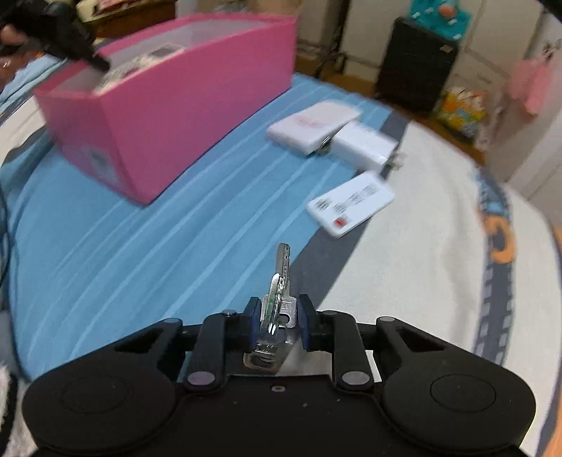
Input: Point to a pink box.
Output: column 183, row 119
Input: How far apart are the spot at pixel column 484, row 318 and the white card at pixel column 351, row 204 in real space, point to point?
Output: 0.161 m
